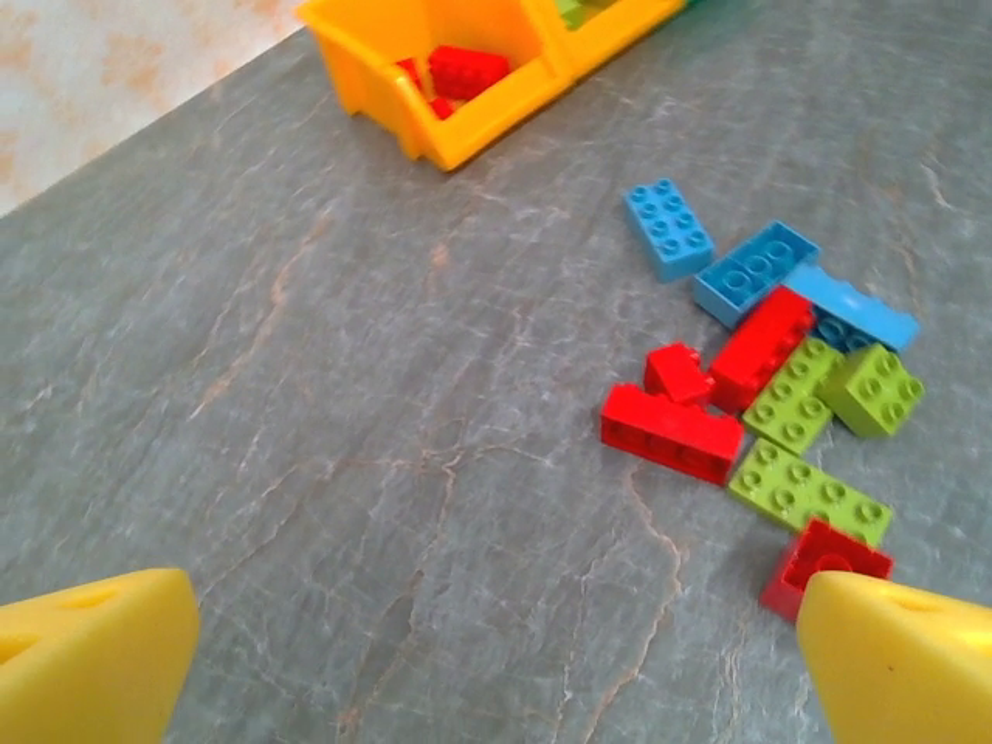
Q: fingertips—the blue brick at (662, 220) distance?
A: 31.4 cm
Q: How far sideways, vertically and forward or back is the orange bin at (549, 61) from the tool tip?
A: 3.6 cm right, then 8.4 cm up, then 41.3 cm forward
